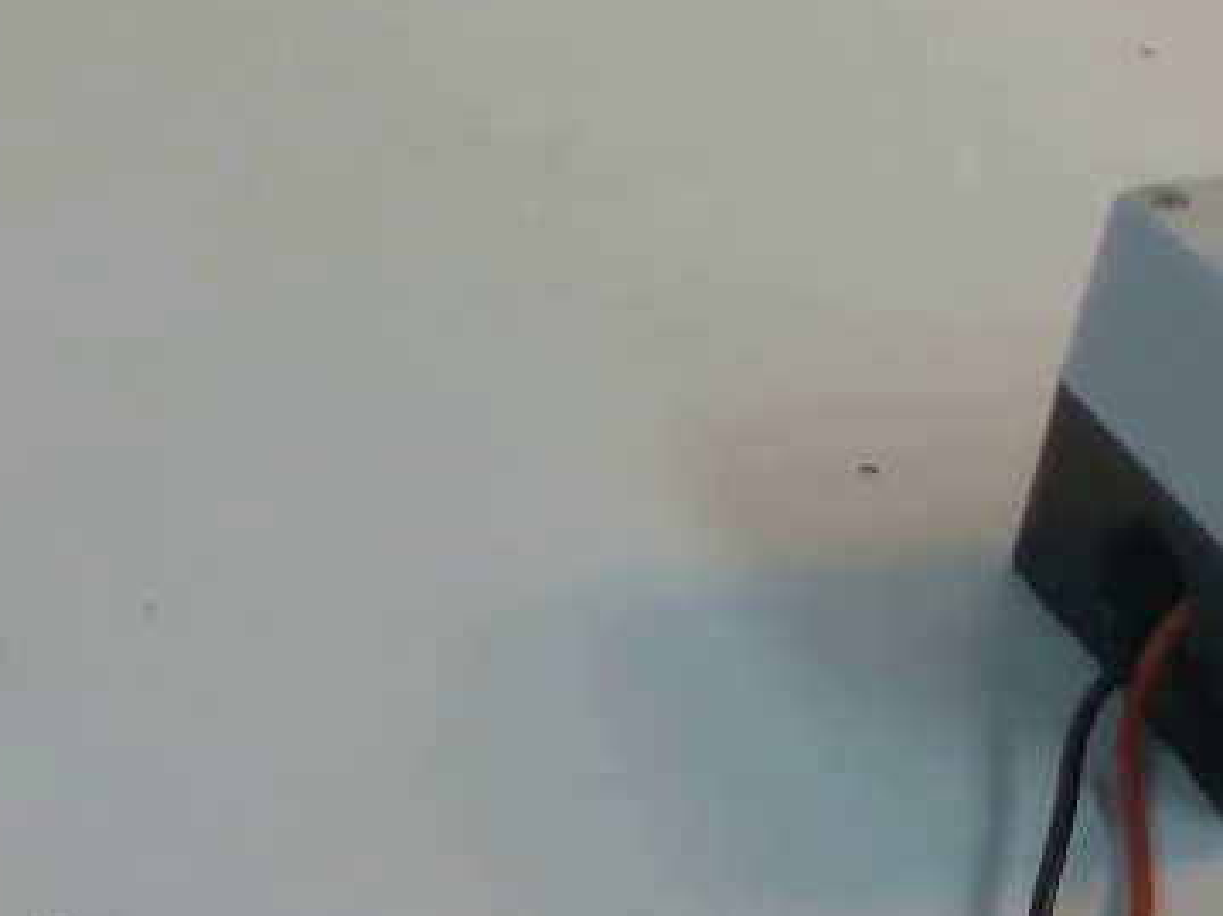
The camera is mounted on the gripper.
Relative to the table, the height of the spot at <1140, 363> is 2 inches.
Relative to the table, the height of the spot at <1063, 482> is 1 inch.
